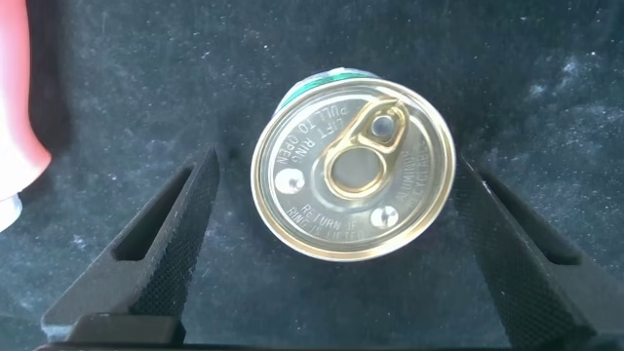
(1) Across, is the tin can bigger than 0.03 metres?
Solution: Yes.
(2) Distance, the tin can seen at (354, 161) to the small pink tube seen at (24, 156)? Tell me briefly.
Solution: Estimated: 0.120 metres.
(3) Checking: how far is the small pink tube from my camera right now? Answer in a sentence.
Solution: It's 0.116 metres away.
